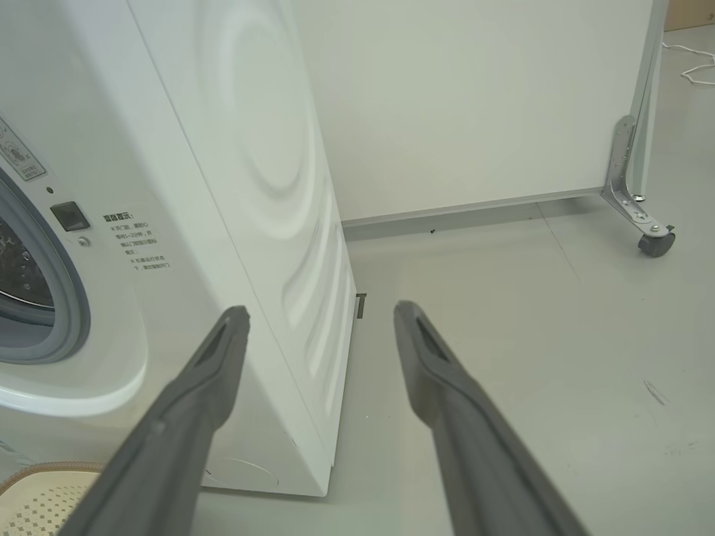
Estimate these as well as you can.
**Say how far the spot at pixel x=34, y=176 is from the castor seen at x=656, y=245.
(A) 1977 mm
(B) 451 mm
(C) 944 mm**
C

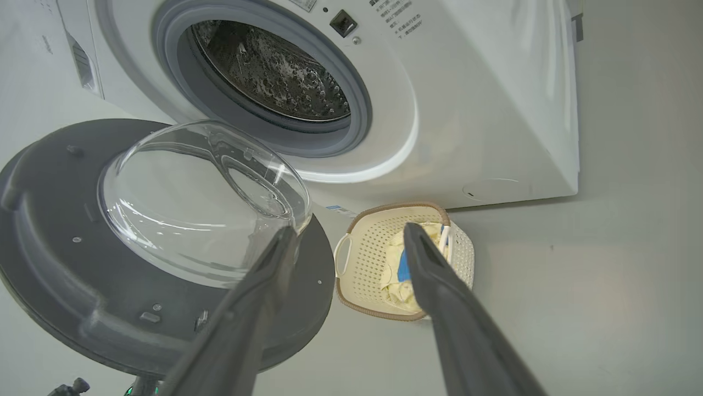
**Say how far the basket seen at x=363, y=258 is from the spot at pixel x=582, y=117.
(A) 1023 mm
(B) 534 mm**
B

